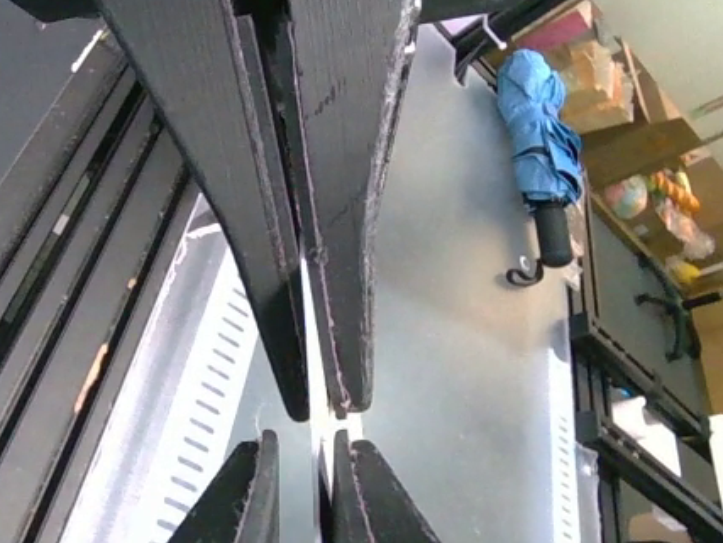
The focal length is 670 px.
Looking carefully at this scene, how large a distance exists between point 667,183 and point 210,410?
365.0 cm

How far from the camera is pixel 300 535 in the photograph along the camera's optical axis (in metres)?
0.386

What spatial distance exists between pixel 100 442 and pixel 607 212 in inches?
143.44

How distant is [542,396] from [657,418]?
25.2cm

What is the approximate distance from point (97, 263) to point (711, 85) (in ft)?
11.474

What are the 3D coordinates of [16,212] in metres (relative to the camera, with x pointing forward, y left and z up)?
(0.324, 0.176, 0.030)

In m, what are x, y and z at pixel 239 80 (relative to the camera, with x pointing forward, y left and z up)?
(0.088, 0.016, 0.026)

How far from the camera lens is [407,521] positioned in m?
0.068

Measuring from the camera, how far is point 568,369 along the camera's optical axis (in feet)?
2.339

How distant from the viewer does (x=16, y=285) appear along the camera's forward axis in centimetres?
31.3

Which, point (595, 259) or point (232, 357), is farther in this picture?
point (595, 259)

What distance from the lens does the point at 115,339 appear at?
0.345m

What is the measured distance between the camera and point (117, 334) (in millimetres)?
347

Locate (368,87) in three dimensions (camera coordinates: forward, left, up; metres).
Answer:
(0.087, -0.001, 0.024)

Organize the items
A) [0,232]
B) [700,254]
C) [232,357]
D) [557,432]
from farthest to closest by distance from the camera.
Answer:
1. [700,254]
2. [557,432]
3. [232,357]
4. [0,232]

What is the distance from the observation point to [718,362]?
3688 millimetres

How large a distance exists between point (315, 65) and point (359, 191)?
0.018 m

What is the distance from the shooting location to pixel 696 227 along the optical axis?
3.739 meters

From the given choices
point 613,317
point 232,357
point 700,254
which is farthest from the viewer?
point 700,254

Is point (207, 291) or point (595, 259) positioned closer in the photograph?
point (207, 291)

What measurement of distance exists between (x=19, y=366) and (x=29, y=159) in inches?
4.44

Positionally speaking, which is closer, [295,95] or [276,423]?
[295,95]

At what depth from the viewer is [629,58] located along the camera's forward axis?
10.367 ft
